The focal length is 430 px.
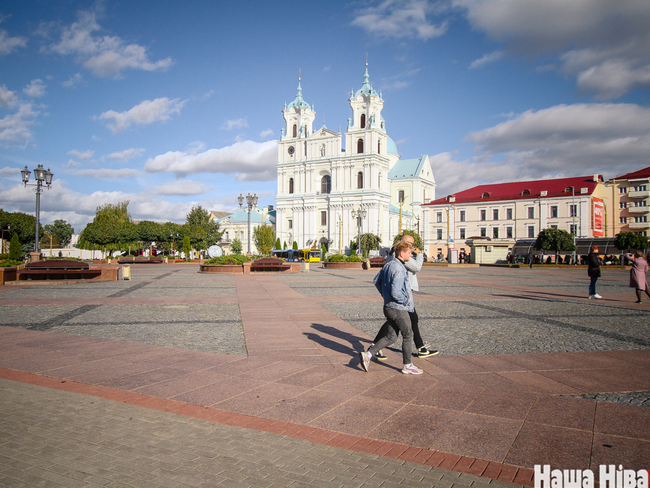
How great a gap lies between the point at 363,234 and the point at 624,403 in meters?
70.8

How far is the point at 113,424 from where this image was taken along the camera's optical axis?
389 centimetres

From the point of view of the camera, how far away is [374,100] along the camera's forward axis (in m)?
79.3

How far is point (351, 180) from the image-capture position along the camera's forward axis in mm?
80040

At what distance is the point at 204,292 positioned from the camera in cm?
1548

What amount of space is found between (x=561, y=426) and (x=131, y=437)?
3.79 meters

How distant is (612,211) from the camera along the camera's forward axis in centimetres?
6646

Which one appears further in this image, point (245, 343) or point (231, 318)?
point (231, 318)

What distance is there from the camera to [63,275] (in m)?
18.9

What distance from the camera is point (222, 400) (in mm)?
4504

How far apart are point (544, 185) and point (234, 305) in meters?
70.5

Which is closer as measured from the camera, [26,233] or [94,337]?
[94,337]

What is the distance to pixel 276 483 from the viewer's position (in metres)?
2.96

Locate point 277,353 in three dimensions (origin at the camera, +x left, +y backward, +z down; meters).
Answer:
(0.72, -6.51, 1.67)

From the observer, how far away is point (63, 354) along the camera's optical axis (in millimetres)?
6264

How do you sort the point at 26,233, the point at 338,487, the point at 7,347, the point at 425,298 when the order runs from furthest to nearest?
the point at 26,233 > the point at 425,298 > the point at 7,347 > the point at 338,487

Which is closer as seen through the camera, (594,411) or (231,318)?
(594,411)

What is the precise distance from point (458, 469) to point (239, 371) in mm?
3143

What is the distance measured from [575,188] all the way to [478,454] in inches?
2884

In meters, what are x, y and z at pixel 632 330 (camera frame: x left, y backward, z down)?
(-5.96, -8.46, 1.68)

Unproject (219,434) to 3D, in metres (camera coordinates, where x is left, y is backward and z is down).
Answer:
(0.93, -3.72, 1.66)

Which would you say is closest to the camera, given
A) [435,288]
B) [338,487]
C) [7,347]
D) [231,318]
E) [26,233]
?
[338,487]

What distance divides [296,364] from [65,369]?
120 inches
